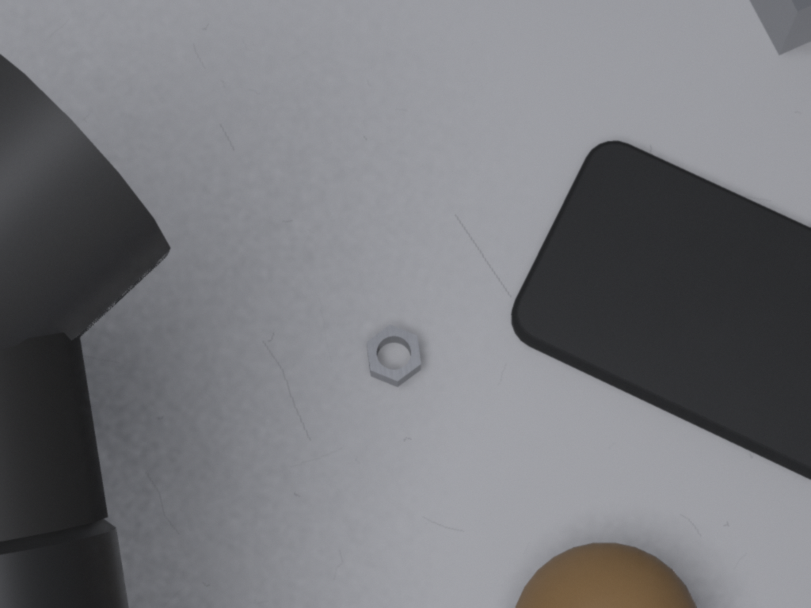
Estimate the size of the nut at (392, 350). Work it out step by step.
Actual size ≈ 2.0 cm
Edge pixels: (390, 324), (397, 387)
Apparent size = √((397 − 390)² + (387 − 324)²) = 63 px
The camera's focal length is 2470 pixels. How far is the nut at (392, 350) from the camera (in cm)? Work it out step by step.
Distance = focal length × actual size / apparent size = 2470 × 2.0 / 63 = 78.4 cm
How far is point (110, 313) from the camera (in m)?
0.787
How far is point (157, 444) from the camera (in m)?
0.776
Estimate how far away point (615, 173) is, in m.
0.791
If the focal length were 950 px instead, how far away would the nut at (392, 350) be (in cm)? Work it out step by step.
Distance = focal length × actual size / apparent size = 950 × 2.0 / 63 = 30.2 cm
